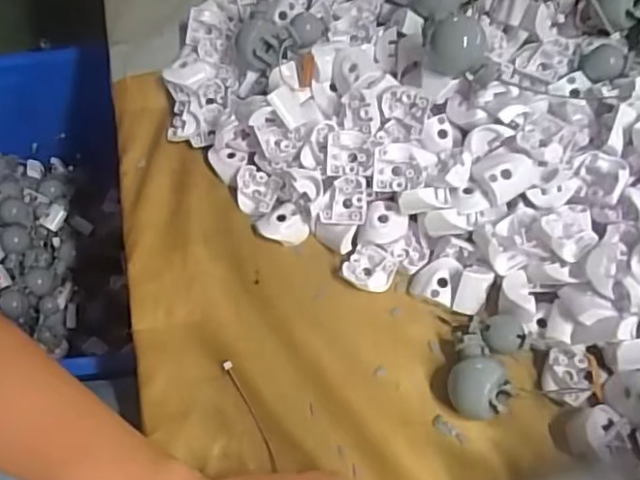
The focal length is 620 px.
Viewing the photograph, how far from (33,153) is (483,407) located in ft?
2.533

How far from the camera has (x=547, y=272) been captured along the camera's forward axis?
0.396 meters

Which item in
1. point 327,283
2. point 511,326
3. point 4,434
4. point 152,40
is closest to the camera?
point 4,434

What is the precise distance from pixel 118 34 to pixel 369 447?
41.7 centimetres

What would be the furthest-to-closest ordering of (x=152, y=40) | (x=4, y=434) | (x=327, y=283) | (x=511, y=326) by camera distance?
1. (x=152, y=40)
2. (x=327, y=283)
3. (x=511, y=326)
4. (x=4, y=434)

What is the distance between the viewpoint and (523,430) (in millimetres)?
381

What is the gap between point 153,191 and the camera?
1.525 feet

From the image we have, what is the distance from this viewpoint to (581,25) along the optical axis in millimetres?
479

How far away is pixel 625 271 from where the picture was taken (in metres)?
0.383

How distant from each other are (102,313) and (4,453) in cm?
47.8

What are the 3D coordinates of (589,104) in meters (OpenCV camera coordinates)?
(0.186, -0.094, 0.440)

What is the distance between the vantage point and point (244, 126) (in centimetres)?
45.1

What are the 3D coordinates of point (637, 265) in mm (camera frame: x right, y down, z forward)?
(190, 15, 383)

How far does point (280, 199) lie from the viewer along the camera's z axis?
17.68 inches

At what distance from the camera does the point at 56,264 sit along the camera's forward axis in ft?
2.443

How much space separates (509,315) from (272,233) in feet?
0.535

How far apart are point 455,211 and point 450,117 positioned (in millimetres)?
70

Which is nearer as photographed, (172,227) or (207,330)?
(207,330)

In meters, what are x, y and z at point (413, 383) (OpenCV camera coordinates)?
(0.059, 0.091, 0.394)

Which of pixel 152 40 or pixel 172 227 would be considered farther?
pixel 152 40

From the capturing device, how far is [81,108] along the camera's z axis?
84.5cm

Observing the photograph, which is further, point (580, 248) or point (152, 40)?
point (152, 40)

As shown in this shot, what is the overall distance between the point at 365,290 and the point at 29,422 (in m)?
0.222
